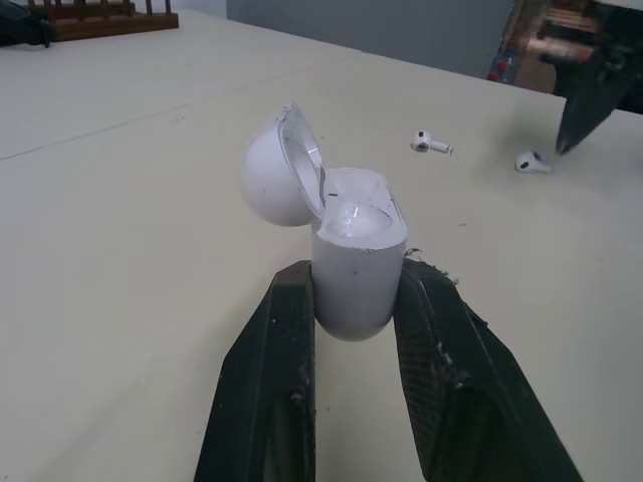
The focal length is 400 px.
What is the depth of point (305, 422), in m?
0.06
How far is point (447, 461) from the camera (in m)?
0.07
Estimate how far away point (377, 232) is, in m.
0.08
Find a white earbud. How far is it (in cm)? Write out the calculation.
Position in the image: (529, 161)
Edges: (515, 162), (544, 162)
Size in the image = 544 - 515 = 29 px
True size ≈ 2.4 cm
Depth = focal length × true size / size in the image = 400 × 2.4 / 29 = 33.1 cm
